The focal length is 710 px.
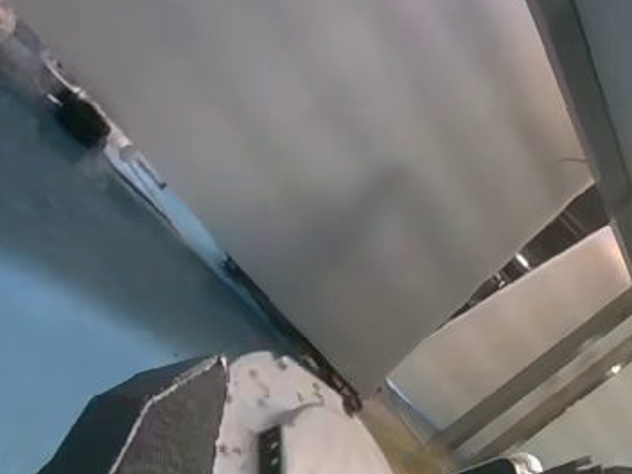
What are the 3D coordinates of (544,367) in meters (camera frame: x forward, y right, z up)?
(1.129, 0.381, -0.217)

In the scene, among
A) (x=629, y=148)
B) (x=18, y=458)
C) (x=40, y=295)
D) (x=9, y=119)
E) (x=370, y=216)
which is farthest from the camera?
(x=370, y=216)

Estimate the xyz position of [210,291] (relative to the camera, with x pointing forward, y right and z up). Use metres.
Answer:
(0.741, -0.107, -0.059)

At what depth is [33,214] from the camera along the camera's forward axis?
514 mm

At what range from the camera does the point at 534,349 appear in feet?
3.762

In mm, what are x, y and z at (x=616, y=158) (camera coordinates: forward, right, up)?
(757, 331, 86)

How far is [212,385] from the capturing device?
9.8 centimetres

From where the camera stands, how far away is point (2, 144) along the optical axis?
1.832ft

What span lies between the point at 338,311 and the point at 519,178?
0.274m

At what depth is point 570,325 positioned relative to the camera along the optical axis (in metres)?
1.137

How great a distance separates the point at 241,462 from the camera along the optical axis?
0.511 feet

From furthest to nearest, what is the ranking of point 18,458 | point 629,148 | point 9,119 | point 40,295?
point 629,148 > point 9,119 > point 40,295 > point 18,458

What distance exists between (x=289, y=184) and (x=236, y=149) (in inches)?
2.75

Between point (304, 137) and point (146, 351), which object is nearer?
point (146, 351)

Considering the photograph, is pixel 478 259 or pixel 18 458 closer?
pixel 18 458

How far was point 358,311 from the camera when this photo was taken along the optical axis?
0.865 meters

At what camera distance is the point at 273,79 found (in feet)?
2.408

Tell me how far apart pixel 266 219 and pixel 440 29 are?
274 mm

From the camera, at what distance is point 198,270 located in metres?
0.759

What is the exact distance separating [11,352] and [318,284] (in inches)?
19.45

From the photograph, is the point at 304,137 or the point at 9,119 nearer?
the point at 9,119

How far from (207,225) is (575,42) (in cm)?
41.4

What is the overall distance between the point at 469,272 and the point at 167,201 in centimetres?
37.6
